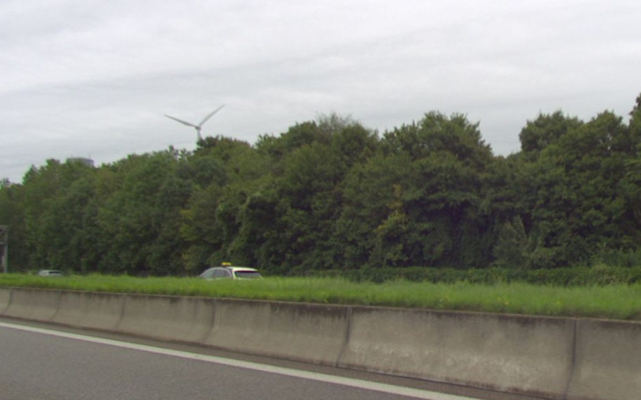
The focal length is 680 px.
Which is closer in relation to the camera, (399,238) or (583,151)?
(583,151)

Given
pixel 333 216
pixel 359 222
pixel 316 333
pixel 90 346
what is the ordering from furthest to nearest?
pixel 333 216 > pixel 359 222 > pixel 90 346 > pixel 316 333

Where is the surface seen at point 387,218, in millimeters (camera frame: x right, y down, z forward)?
(5373, 1409, 53955)

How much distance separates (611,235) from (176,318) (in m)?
33.7

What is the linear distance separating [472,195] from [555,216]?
1146 centimetres

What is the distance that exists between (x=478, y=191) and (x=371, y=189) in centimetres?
863

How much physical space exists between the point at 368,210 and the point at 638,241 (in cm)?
2238

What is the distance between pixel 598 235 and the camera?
131 ft

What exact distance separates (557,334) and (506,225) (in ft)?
139

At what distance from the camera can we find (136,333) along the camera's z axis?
13716 mm

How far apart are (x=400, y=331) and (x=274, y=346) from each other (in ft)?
8.11

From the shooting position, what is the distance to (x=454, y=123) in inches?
2286

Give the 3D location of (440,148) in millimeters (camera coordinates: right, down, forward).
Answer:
(9847, -4123, 54972)

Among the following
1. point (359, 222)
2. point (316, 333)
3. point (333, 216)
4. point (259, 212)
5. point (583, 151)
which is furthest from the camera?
point (259, 212)

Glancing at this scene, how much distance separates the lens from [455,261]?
5119cm

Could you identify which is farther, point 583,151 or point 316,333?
point 583,151

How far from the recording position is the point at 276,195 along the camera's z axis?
6330 centimetres

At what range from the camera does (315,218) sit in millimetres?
58504

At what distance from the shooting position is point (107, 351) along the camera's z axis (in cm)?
1210

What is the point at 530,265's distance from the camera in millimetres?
40992

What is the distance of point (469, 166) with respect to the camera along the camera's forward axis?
5371 cm

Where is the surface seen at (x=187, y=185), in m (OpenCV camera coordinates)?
(-14.19, -1.51, 78.71)

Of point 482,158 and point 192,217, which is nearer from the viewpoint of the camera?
point 482,158
